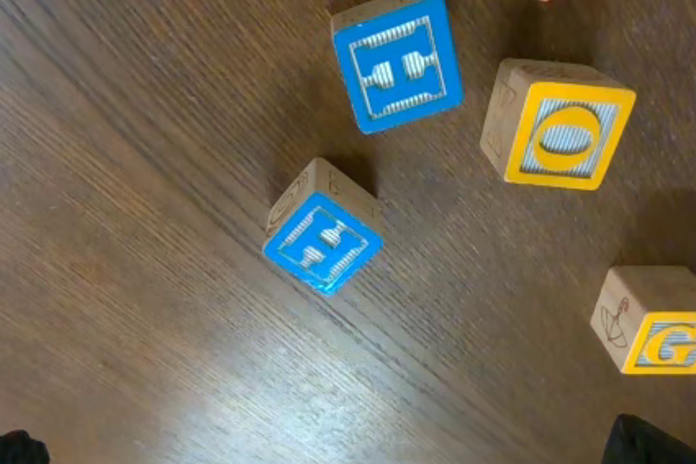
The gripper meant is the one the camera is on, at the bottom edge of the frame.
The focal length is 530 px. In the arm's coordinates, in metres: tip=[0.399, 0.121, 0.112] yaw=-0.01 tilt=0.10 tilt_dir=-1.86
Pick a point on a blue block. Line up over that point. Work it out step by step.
Blue block: at (325, 243)
Spot straight below the gripper: (315, 226)
Offset right in the picture ≈ 0.003 m
Offset up in the picture ≈ -0.006 m
Picture right, in the arm's axes = (cos(yaw), sin(yaw)) = (cos(-0.01), sin(-0.01)) = (1.000, -0.010)
Picture up, in the arm's axes = (-sin(yaw), cos(yaw)) = (0.010, 1.000)
Move = offset right × picture right + offset up × picture up = 0.003 × (1.000, -0.010) + (-0.006) × (0.010, 1.000) = (0.003, -0.006) m
New position = tip + move = (0.399, 0.121) + (0.003, -0.006) = (0.402, 0.115) m
Length of the move = √(0.003² + (-0.006)²) = 0.007 m
Lined up before the move (within 0.02 m)? 0.007 < 0.02, so yes
